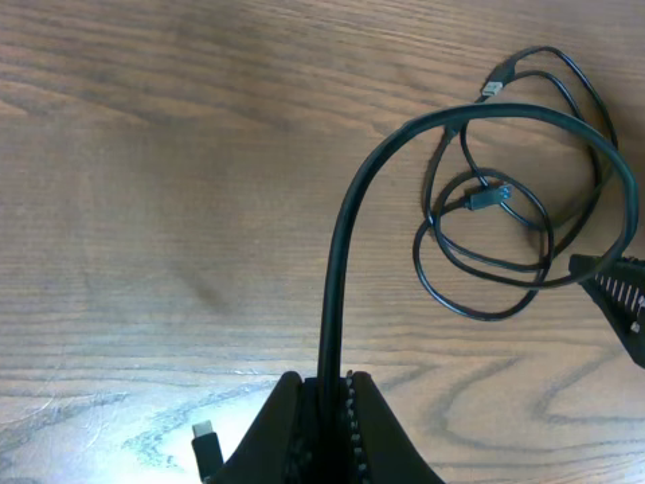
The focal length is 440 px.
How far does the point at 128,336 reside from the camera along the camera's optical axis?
0.285 m

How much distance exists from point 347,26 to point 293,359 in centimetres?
26.3

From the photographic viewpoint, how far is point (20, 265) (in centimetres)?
27.3

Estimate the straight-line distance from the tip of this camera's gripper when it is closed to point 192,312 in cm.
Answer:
22.1

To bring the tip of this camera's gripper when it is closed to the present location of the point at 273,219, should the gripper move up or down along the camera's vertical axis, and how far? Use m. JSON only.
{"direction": "up", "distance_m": 0.050}

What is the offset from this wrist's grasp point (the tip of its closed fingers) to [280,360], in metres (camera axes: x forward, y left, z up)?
(0.215, 0.030, -0.050)

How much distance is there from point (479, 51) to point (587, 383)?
1.004 ft

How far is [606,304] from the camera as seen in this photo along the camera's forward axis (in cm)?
28.5

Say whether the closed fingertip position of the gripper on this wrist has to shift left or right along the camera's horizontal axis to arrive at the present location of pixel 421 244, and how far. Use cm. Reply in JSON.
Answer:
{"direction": "right", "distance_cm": 7.9}

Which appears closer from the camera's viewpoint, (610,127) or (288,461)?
(288,461)

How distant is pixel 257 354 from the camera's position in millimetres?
306

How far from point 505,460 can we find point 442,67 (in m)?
0.328

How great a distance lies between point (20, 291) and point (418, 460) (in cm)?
29.2

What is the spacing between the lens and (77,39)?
295 mm

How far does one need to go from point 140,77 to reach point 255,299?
174 mm

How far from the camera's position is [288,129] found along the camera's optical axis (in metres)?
0.328

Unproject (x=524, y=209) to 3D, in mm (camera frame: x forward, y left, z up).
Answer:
(377, -176, 29)

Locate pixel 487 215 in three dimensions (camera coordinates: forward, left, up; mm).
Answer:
(366, -139, 22)

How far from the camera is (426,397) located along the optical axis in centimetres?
33.6

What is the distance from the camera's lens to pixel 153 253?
0.966 ft

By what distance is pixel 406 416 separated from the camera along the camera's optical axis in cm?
33.0

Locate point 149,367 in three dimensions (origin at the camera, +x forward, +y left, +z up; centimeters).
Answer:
(28.7, 11.3, -8.3)

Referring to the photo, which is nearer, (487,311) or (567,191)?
(487,311)

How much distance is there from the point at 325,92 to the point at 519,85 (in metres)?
0.182

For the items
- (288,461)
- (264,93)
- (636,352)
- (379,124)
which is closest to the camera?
(288,461)

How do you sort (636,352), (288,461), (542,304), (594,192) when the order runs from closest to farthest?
(288,461), (636,352), (542,304), (594,192)

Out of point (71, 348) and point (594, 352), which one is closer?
point (71, 348)
